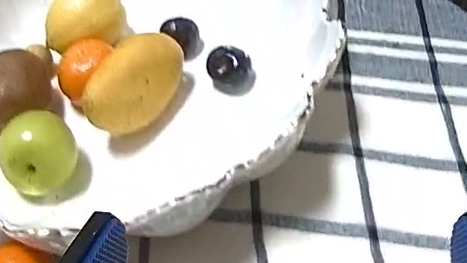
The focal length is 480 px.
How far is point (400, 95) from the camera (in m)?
0.312
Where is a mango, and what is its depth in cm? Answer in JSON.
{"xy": [126, 94], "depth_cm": 26.1}
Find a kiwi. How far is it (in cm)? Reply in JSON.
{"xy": [13, 80], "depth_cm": 26.5}
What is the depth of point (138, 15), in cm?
36.9
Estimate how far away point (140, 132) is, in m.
0.290
